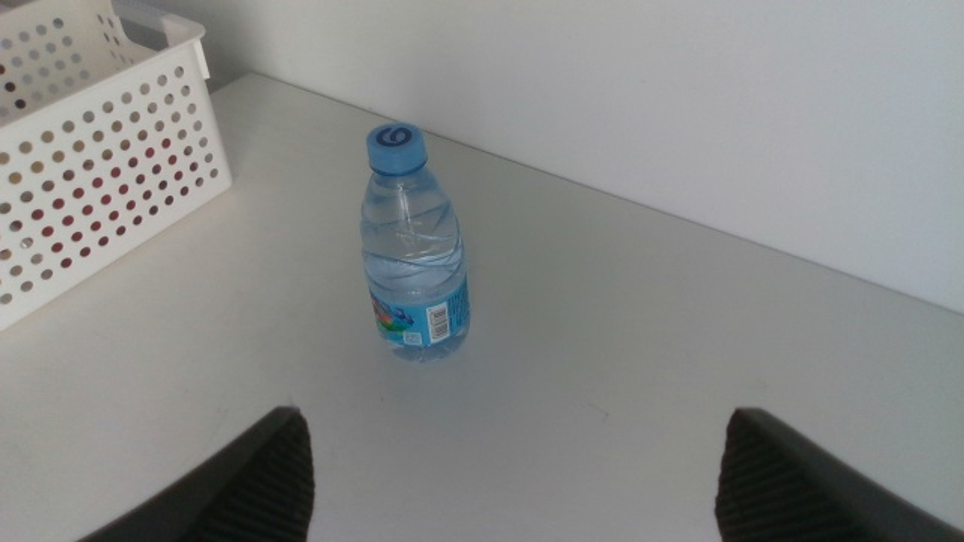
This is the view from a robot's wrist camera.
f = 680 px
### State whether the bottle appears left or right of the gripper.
Left

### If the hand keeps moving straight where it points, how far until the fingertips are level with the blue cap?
About 27.5cm

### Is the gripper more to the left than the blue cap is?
Nope

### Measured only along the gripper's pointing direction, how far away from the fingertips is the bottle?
About 28.0cm

